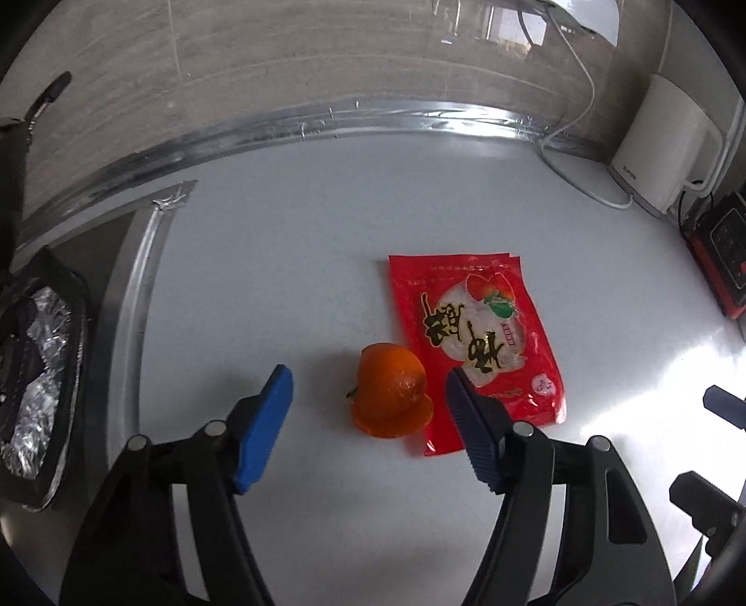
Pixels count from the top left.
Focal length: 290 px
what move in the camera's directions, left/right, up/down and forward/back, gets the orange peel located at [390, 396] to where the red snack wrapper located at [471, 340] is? 4.7cm to the right, 1.7cm up and 3.6cm forward
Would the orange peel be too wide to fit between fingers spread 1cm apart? yes
